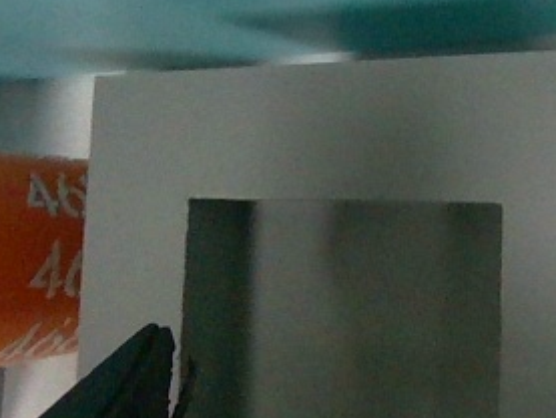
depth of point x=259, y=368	0.135 meters
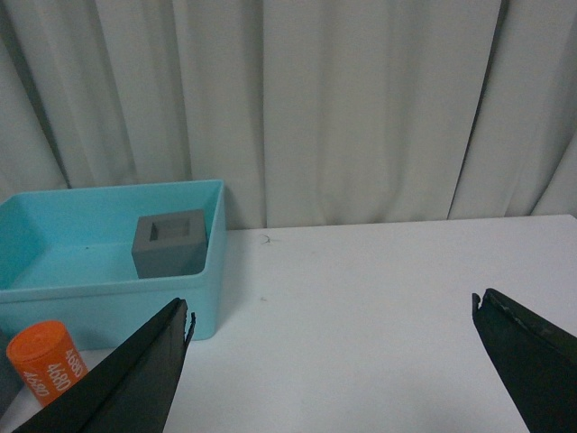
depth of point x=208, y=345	0.413 meters
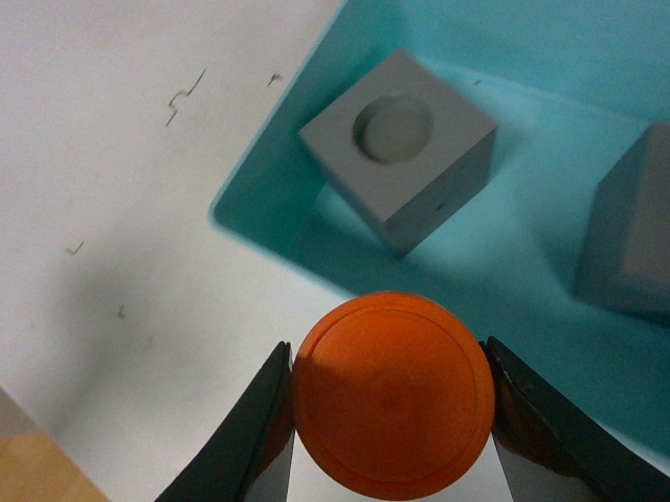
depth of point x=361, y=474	0.089 meters
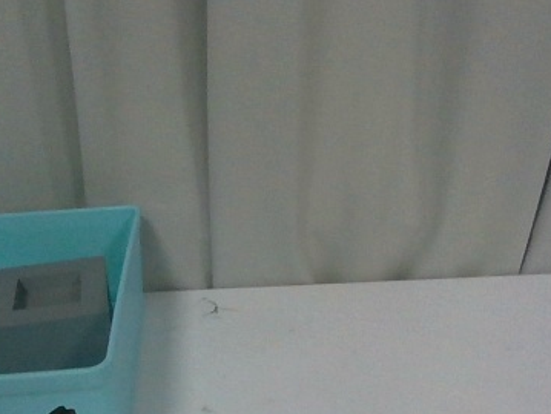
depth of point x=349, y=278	0.630 meters
